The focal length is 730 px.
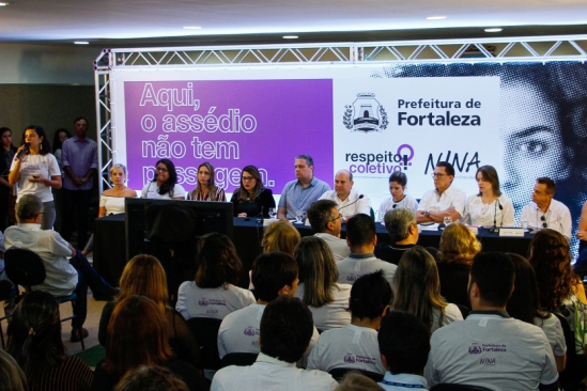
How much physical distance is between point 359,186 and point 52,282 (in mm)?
4193

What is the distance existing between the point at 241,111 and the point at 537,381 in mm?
6961

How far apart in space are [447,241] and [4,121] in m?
8.93

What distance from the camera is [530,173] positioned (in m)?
7.92

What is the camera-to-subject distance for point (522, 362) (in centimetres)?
269

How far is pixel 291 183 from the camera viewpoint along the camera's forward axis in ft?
25.9

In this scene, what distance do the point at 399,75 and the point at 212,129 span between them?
254cm

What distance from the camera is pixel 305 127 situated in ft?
29.5

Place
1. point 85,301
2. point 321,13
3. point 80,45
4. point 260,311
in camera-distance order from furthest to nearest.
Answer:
point 80,45
point 321,13
point 85,301
point 260,311

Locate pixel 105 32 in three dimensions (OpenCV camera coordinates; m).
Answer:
(-2.33, -2.03, 9.16)

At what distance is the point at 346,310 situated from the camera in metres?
3.75

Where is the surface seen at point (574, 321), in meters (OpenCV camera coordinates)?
(1.39, 0.62, 3.56)

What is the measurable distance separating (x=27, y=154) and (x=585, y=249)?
20.9 ft

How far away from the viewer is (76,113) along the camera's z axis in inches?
484

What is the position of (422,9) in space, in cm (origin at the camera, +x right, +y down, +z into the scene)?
(122, -176, 681)

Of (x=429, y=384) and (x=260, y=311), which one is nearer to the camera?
(x=429, y=384)

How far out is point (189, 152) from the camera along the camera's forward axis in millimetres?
9538

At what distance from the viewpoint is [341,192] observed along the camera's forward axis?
7.46m

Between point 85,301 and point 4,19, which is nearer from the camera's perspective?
point 85,301

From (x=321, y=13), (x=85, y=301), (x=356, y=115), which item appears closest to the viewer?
(x=85, y=301)

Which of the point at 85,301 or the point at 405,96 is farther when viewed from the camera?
the point at 405,96

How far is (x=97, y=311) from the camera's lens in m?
7.21

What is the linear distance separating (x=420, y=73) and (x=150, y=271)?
18.1 ft
